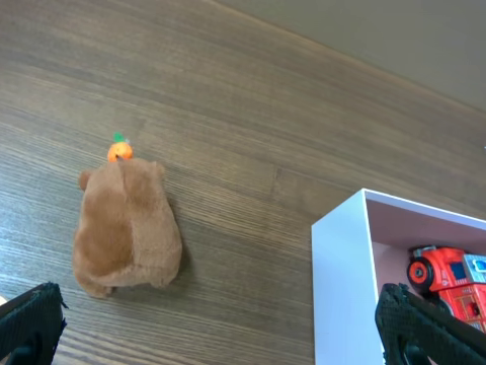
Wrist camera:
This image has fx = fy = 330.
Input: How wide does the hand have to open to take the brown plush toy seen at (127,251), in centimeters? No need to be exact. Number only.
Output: 7
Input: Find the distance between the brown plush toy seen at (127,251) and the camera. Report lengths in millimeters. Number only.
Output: 221
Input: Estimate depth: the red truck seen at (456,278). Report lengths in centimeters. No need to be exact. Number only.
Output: 32
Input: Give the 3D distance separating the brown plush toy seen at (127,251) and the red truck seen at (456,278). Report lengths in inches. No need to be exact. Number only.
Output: 12
